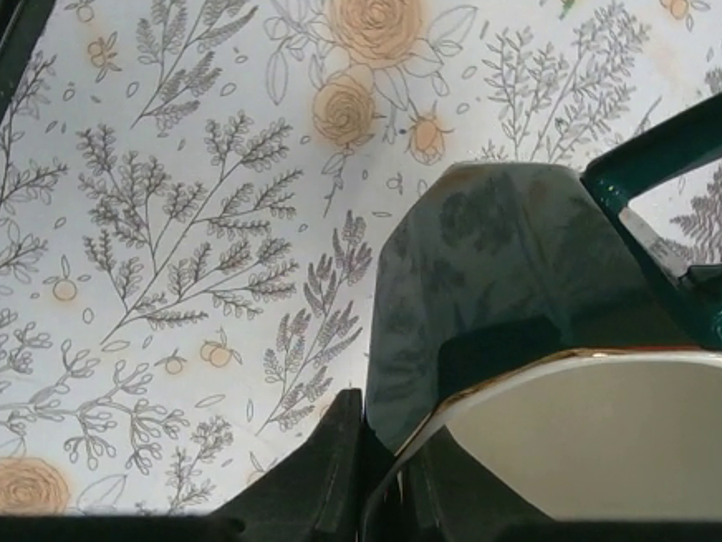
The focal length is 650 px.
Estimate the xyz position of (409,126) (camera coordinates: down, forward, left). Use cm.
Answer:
(-6.3, 29.1, -2.2)

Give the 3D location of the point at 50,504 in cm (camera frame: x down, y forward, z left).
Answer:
(10.5, 29.1, 14.0)

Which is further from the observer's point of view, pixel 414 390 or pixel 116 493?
pixel 116 493

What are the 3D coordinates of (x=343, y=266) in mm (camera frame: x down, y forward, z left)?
(-2, 297, 8)

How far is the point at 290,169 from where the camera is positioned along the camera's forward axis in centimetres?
28.4

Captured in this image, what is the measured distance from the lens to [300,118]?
0.28 meters

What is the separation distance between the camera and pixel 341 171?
28.9 cm

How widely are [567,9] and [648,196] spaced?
0.324 feet

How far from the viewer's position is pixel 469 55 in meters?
0.29

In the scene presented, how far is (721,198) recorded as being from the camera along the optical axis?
332mm

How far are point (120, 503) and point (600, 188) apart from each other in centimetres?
26.1

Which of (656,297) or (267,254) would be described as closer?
(656,297)

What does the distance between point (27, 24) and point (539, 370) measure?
245 millimetres

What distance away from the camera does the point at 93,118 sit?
26.4 centimetres

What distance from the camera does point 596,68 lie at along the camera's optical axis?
0.995ft

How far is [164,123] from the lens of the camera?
0.886ft

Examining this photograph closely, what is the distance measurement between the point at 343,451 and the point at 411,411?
0.50 inches

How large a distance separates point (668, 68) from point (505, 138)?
0.292 feet

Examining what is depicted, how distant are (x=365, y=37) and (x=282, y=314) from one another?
12.4 centimetres

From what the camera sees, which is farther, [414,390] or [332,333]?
[332,333]

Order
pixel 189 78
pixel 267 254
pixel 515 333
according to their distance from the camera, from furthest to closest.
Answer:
pixel 267 254
pixel 189 78
pixel 515 333

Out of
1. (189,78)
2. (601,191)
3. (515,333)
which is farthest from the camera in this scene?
(189,78)

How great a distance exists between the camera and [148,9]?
26.1 centimetres
